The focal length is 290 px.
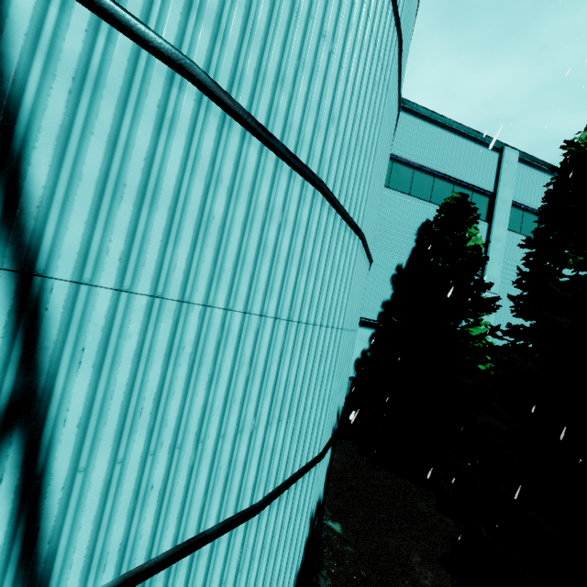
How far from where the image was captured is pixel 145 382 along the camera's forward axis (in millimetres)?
1754

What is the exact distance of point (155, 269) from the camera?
173cm

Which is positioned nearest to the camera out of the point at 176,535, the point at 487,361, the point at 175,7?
the point at 175,7

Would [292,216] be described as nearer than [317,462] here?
Yes

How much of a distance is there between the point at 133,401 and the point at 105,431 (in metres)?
0.19

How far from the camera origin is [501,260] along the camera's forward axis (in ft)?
47.7

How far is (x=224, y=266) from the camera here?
6.91 ft

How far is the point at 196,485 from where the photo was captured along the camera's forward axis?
2.13 meters

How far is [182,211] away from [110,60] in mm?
785

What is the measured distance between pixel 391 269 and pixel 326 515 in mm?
9518

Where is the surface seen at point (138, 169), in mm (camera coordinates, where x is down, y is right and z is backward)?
(-684, -851, -1615)

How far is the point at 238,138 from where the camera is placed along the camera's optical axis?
2.08 metres

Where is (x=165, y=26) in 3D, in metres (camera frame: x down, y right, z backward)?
(-1.50, -0.72, -1.65)

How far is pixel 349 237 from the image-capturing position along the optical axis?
3.80m

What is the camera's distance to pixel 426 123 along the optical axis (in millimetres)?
13773

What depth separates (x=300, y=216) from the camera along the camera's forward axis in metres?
2.71

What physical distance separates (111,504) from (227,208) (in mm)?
1936

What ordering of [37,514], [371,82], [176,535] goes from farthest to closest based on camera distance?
[371,82], [176,535], [37,514]

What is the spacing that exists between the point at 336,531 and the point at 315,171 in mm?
7647

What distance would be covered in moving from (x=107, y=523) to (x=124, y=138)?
84.2 inches

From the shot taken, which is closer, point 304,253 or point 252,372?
point 252,372

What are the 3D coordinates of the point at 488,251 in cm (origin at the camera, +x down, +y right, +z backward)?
(-204, 955, -1438)

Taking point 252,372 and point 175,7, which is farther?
point 252,372
